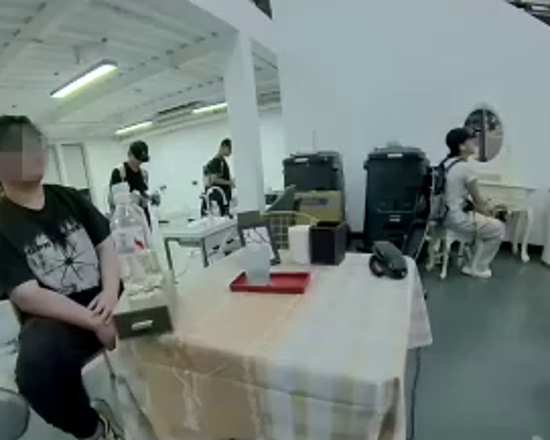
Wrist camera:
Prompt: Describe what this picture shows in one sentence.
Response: A white-walled room with a cloth-covered table holding a red tray, a dark telephone-like object and containers, with a seated person in a black T-shirt on the left, two people in dark caps in the back, and another person sitting at a white vanity table with an oval mirror on the right.

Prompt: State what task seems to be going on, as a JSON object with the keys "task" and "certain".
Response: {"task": "unclear; people are sitting or standing at tables around the room", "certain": false}

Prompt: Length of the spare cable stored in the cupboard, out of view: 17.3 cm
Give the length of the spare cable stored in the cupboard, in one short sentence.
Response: The spare cable is 17.3 cm long.

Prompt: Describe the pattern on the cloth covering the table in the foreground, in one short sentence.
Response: It has broad, pale stripes in white and beige tones.

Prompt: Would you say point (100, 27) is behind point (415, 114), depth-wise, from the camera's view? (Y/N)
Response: N

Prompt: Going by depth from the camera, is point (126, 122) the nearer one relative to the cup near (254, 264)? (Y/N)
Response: N

